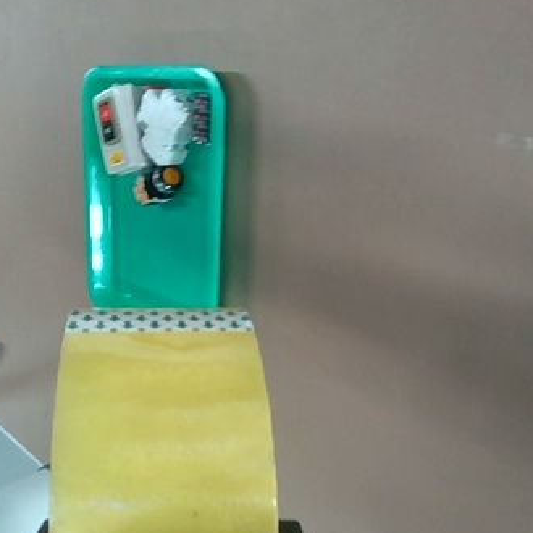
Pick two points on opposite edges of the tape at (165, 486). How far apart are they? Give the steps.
Physical size ~ 5.4 cm
Edge pixels: (52, 511), (275, 511)
Size in pixels = 275 - 52 = 223 px
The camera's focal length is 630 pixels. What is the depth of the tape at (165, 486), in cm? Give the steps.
Depth = focal length * physical size / size in pixels = 630 * 5.4 / 223 = 15.3 cm
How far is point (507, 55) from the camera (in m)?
0.47
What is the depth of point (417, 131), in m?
0.54
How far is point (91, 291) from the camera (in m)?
0.91
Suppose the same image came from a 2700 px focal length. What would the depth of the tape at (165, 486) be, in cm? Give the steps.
Depth = focal length * physical size / size in pixels = 2700 * 5.4 / 223 = 65.4 cm
